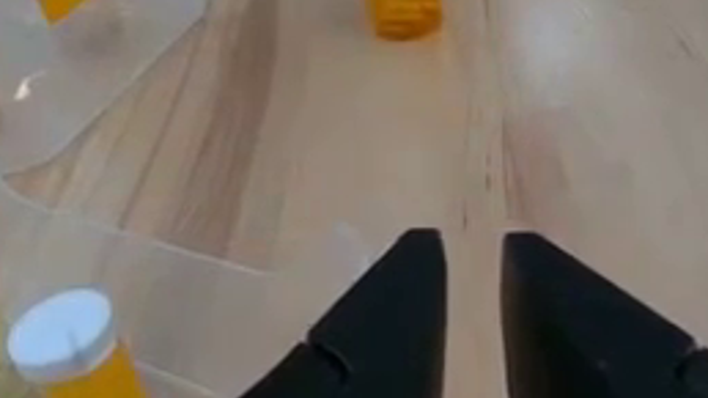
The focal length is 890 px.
measured distance point column 94, row 303 to point column 484, row 9 (mm): 303
true distance point column 275, row 338 to point column 130, row 240 (mm): 92
point column 220, row 344 range from camera (mm): 309
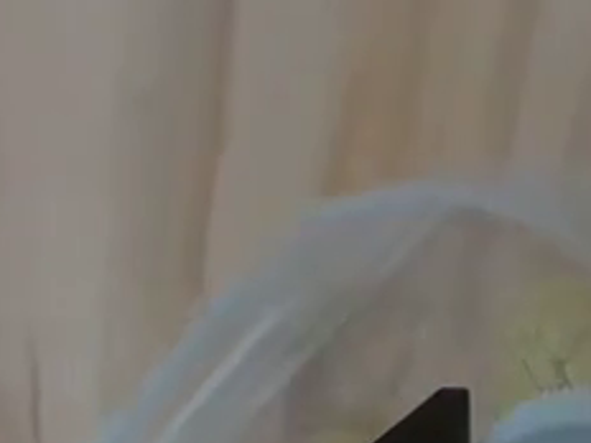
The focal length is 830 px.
measured distance point column 85, row 14 to point column 350, row 189 (mm): 62
true distance point column 546, row 248 to point column 212, row 1 (mm): 79
point column 212, row 1 range from camera (mm): 169
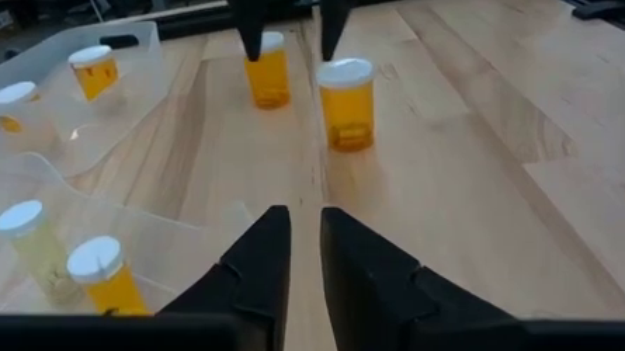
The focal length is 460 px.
measured distance point column 170, row 186 to point column 129, row 171 (mm): 52
true distance point column 391, row 344 to point column 280, row 129 (mm): 366
point column 170, row 186 range from camera (mm): 369
